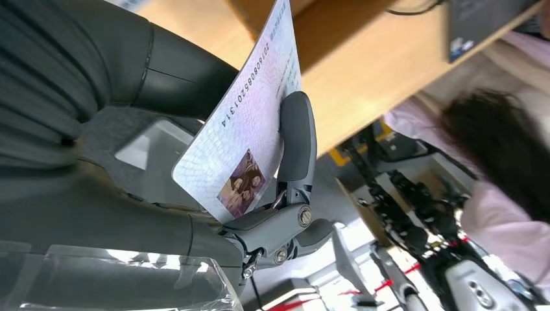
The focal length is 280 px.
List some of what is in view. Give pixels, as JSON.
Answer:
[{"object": "ID card", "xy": [243, 146]}]

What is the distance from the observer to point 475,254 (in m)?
1.57

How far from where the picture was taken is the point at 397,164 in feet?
3.39

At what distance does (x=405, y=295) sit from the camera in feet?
5.20

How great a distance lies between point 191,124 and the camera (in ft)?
4.89
